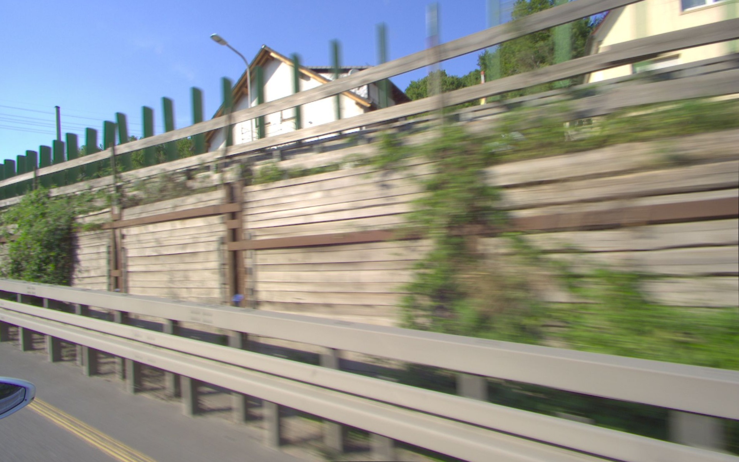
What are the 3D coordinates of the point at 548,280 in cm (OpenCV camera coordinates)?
(134, 30, 283)

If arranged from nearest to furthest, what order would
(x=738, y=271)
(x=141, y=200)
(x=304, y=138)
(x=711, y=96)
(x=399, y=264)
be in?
(x=738, y=271)
(x=711, y=96)
(x=399, y=264)
(x=304, y=138)
(x=141, y=200)

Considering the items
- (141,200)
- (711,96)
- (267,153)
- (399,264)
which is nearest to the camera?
(711,96)

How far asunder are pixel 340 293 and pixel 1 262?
30.8 feet

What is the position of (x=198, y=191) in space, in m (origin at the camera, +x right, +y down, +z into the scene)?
(-2.54, -0.66, 5.59)

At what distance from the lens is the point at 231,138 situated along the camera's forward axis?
5763 millimetres

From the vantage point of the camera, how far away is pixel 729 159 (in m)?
2.34

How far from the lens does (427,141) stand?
3.55 meters

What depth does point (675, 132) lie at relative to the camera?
259cm

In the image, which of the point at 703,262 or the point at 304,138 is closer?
the point at 703,262

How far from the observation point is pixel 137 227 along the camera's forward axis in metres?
5.98

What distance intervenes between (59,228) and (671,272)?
8932 millimetres

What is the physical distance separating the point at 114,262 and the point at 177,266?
1865 mm

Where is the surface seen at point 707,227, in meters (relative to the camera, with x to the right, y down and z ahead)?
(2.12, -0.07, 2.38)

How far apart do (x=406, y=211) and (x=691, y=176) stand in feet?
6.68

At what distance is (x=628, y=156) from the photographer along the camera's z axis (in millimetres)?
2652

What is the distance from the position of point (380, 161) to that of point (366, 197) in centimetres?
37

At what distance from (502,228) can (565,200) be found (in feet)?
1.60

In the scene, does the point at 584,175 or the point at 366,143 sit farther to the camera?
the point at 366,143

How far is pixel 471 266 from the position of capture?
10.2ft

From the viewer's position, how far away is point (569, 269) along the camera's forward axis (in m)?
2.78

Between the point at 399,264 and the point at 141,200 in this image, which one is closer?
the point at 399,264

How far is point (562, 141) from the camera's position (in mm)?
2840
